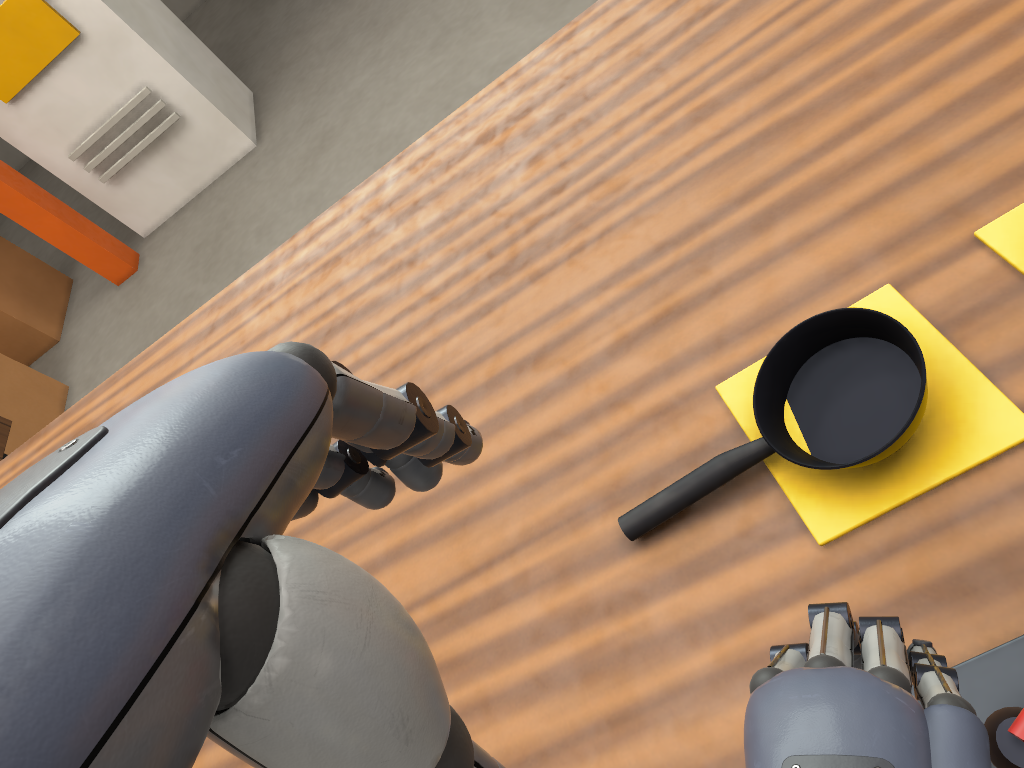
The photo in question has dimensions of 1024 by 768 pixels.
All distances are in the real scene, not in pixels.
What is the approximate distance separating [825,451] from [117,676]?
0.524 m

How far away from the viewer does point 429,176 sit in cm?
100.0

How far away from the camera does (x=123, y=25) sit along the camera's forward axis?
309.0 centimetres

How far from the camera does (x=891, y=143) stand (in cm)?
62.5

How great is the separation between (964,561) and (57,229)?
3.971 metres

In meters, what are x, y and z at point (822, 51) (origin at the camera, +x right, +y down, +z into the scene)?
(0.326, -0.349, 0.722)

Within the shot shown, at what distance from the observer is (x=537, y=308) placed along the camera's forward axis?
0.756 metres

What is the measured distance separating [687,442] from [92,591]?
549 mm

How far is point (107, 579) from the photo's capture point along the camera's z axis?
7.6cm

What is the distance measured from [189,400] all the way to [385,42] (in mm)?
3780

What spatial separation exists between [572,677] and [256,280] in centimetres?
84.0

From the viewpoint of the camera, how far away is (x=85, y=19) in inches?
119.45

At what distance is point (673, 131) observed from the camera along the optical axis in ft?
2.561

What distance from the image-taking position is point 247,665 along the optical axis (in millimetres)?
88

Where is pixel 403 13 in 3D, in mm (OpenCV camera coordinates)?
(-550, -1878, 3489)

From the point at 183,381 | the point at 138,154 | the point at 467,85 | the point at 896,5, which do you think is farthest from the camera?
the point at 138,154

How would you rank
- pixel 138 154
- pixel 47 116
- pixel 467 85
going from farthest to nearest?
pixel 138 154 → pixel 47 116 → pixel 467 85

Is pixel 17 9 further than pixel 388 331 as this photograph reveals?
Yes

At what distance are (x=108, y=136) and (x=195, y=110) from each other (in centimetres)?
44.1

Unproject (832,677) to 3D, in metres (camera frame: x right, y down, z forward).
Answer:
(0.116, 0.106, 0.249)

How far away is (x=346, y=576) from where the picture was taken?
0.100 m

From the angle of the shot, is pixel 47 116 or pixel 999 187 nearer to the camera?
pixel 999 187

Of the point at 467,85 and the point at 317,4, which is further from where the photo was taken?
the point at 317,4
